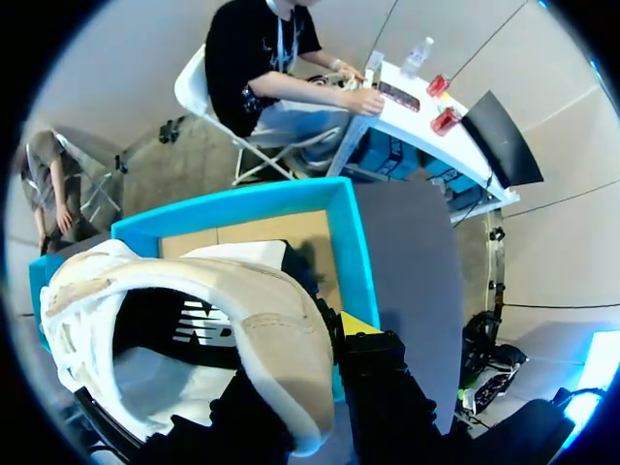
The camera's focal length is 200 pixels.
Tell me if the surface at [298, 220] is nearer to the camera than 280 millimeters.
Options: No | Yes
No
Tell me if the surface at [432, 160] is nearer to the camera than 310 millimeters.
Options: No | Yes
No
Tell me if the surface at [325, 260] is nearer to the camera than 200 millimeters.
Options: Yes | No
No
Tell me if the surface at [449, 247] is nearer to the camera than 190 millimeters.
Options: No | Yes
No
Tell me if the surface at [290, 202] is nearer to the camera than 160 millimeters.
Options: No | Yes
No
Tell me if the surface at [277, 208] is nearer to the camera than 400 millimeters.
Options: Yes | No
Yes
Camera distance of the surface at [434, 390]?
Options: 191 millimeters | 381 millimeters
381 millimeters
